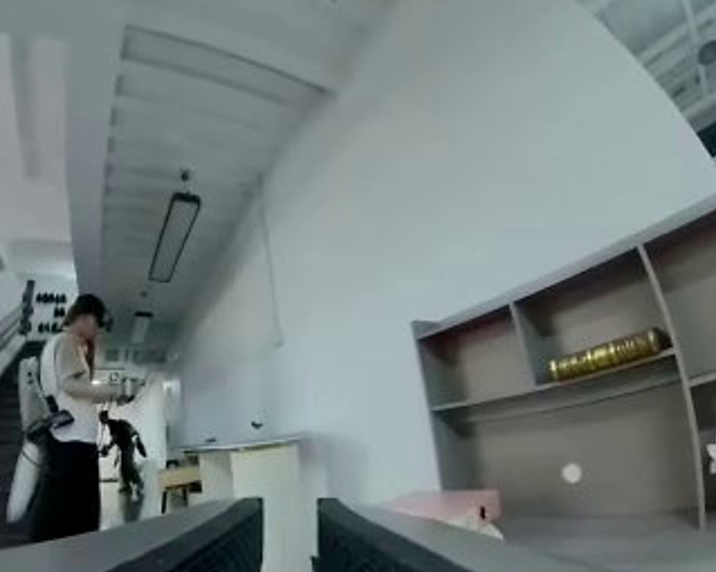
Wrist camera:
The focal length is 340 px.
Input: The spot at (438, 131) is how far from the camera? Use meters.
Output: Maybe 1.239 meters.
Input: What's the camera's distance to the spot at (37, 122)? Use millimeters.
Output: The spot at (37, 122) sits about 1888 millimeters away.
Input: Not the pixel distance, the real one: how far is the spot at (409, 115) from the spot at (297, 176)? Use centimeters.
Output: Best guess: 90.0 centimeters.
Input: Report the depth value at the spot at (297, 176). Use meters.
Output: Roughly 2.054 meters from the viewpoint.
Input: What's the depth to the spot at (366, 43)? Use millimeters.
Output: It's about 1644 millimeters away.
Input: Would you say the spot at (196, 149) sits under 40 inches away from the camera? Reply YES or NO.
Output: NO
